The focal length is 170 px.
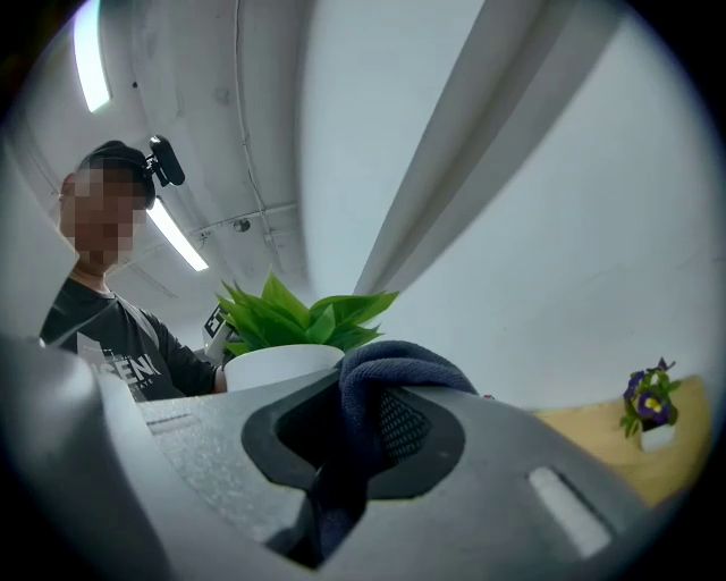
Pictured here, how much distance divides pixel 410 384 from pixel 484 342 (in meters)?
0.533

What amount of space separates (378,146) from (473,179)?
27.1cm

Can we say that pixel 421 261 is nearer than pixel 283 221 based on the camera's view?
Yes

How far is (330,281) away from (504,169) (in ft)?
4.244

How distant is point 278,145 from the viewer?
127.7cm

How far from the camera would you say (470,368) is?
527 millimetres

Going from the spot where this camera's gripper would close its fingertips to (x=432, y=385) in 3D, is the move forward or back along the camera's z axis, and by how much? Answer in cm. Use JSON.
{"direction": "back", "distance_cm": 3.1}

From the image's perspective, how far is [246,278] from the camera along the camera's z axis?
276.0cm

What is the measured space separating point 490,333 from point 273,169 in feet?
7.048

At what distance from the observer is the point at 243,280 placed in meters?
2.770

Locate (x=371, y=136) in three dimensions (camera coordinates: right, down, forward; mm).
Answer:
(24, -437, 403)

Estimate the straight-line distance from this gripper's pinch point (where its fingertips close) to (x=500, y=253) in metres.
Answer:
0.444

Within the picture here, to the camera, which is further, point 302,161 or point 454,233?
point 302,161

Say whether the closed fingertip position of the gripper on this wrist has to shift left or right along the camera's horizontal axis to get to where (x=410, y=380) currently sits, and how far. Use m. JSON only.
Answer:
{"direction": "right", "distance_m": 0.030}

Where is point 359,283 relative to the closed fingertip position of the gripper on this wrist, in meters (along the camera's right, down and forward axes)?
(-0.015, -0.074, 0.775)

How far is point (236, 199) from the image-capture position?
1595 millimetres

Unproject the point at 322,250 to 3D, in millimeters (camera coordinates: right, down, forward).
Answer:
(-325, -297, 1338)

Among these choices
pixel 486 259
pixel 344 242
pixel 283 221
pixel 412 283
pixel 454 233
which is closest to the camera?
pixel 486 259

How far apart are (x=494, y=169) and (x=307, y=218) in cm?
150.9

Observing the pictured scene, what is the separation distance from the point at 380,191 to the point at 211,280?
10.614 feet

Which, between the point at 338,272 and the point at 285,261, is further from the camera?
the point at 285,261

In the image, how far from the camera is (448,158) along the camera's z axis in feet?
1.150

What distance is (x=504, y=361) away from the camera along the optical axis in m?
0.400

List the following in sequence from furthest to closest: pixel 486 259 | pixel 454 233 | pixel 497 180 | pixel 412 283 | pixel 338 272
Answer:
pixel 338 272 > pixel 412 283 > pixel 454 233 > pixel 486 259 > pixel 497 180

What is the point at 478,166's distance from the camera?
0.321 metres

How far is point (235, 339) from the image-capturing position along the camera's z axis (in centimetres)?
20.5

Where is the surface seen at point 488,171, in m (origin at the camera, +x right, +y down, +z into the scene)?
(0.296, -0.273, 0.306)
